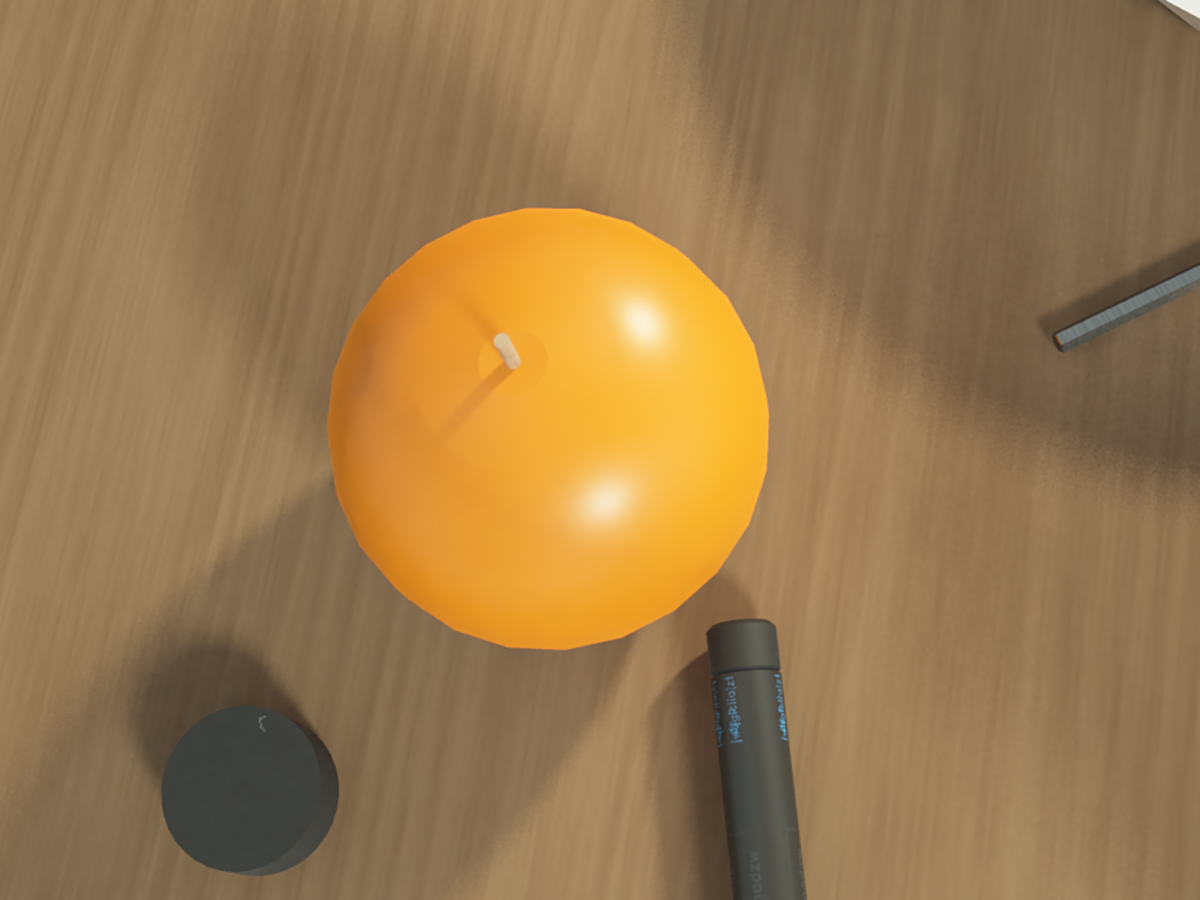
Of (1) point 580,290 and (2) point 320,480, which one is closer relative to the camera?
(1) point 580,290

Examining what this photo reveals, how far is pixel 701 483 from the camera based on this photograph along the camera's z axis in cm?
30.1

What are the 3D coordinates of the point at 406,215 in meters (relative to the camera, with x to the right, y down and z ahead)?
(-0.042, -0.051, 0.388)

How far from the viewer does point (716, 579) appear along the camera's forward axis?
1.167 feet

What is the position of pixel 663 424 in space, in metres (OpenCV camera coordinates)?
(0.011, -0.004, 0.295)

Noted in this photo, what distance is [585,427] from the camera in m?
0.29

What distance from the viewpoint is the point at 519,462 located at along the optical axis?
0.29 meters

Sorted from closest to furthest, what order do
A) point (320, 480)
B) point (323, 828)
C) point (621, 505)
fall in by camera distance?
point (621, 505)
point (323, 828)
point (320, 480)

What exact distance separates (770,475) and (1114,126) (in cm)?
10.4

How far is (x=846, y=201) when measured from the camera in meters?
0.38

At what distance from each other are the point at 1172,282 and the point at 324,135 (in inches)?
7.23

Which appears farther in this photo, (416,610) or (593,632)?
(416,610)

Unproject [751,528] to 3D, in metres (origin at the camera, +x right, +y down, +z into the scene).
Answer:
(0.030, 0.016, 0.358)

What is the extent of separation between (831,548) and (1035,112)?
104 millimetres

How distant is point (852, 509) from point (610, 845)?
0.267 feet

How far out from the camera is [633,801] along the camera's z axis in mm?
345

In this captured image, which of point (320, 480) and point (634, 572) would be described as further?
point (320, 480)

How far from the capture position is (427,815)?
35.0cm

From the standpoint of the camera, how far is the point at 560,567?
29.7cm

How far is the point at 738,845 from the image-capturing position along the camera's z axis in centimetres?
32.9

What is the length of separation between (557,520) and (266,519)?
10.1 cm

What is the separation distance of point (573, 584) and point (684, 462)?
2.8cm

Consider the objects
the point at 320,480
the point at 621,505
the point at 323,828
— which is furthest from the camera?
the point at 320,480
